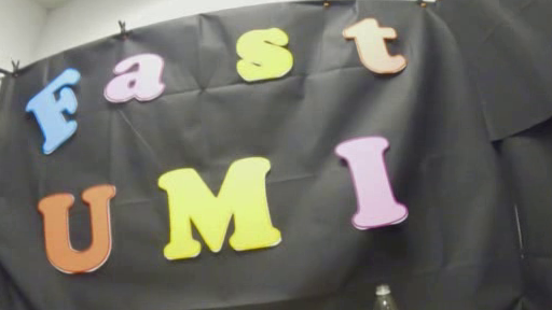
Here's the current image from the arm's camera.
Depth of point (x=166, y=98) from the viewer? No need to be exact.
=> 119 centimetres
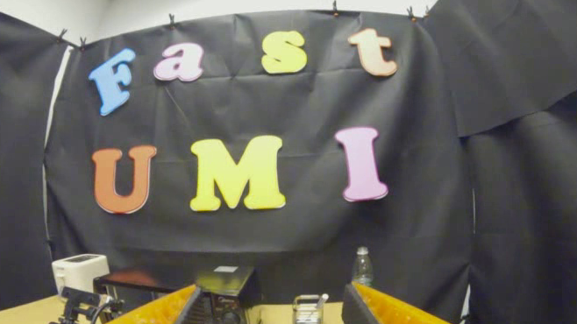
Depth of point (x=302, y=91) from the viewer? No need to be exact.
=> 114 centimetres
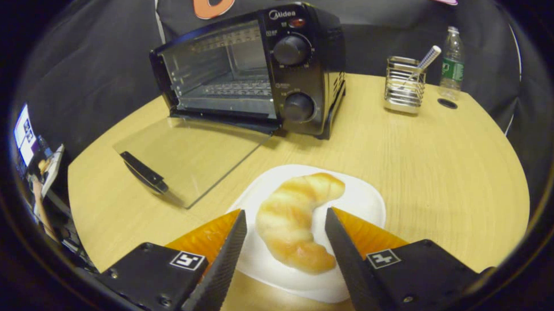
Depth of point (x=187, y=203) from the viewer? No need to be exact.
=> 21 centimetres
